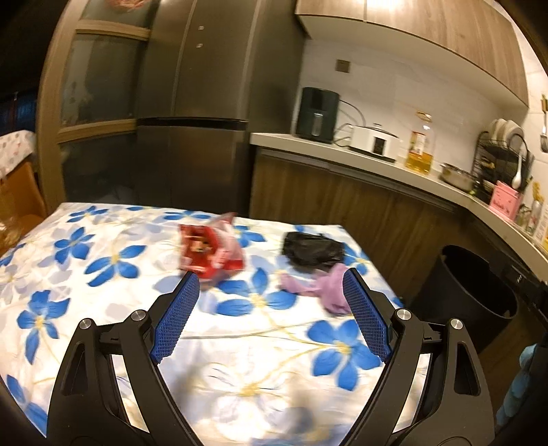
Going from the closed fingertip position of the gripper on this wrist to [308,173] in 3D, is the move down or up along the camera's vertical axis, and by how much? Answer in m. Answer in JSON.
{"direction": "up", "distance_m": 0.216}

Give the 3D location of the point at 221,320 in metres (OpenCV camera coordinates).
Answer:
(-0.055, 0.110, 0.202)

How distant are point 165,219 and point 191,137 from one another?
1.857 ft

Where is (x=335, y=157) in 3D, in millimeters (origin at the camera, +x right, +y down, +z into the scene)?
(242, -231, 744)

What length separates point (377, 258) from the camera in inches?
32.55

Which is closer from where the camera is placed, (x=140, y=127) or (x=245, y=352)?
(x=245, y=352)

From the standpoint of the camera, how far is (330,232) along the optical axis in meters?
0.47

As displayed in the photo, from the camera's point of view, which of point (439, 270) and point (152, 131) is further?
point (152, 131)

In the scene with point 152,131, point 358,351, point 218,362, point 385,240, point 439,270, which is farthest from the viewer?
point 152,131

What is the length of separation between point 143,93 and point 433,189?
1.46 meters

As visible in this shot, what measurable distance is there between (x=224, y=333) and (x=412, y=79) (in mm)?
1536

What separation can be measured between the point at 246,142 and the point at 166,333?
32.53 inches

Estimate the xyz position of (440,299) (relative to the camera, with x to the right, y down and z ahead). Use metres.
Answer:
(0.261, 0.125, 0.226)

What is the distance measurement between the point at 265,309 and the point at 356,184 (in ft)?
2.23

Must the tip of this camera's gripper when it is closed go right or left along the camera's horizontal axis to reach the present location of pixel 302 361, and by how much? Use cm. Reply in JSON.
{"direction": "right", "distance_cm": 3.1}

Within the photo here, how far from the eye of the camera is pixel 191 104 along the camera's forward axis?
0.74m

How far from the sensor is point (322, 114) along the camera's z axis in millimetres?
963

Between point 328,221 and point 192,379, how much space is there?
2.618ft

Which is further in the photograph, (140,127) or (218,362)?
(140,127)

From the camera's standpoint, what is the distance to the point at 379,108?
3.400 feet

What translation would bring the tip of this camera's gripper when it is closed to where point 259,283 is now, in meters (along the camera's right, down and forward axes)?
(-0.016, 0.050, 0.137)

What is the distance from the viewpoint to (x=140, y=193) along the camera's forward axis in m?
1.07

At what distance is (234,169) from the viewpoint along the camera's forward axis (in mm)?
803

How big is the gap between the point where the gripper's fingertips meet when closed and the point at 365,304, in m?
0.06

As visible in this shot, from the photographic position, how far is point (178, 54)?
0.67m

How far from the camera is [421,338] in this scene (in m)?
0.05

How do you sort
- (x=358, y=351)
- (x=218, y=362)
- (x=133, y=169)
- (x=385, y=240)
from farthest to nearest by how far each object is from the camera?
(x=133, y=169) > (x=385, y=240) > (x=358, y=351) > (x=218, y=362)
